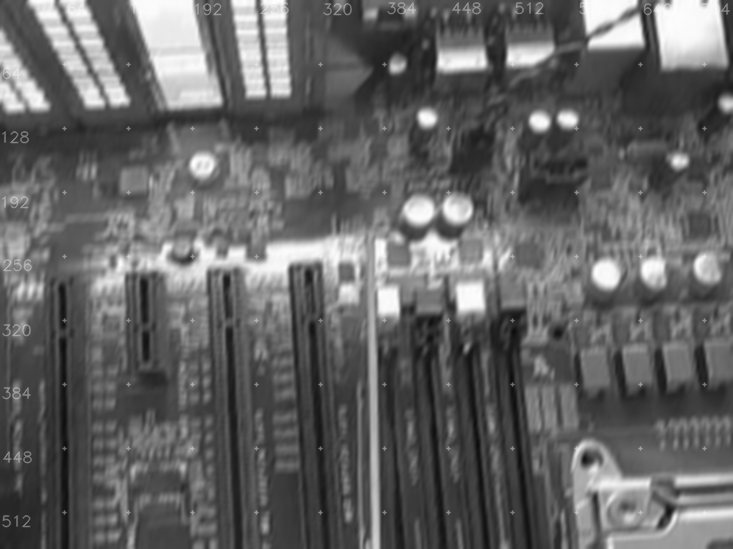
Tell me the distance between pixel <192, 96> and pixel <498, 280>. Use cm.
9.2 centimetres

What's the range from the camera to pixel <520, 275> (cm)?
25.5 centimetres

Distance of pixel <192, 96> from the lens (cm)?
24.6 centimetres

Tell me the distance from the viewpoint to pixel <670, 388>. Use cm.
24.9 centimetres

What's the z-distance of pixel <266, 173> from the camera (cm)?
25.8 centimetres

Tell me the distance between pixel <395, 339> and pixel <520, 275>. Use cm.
3.9 centimetres

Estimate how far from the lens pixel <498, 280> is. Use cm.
25.4 centimetres

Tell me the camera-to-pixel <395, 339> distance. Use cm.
24.1 centimetres

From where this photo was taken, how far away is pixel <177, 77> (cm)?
23.5 centimetres

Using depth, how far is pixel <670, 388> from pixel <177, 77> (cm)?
14.6 centimetres

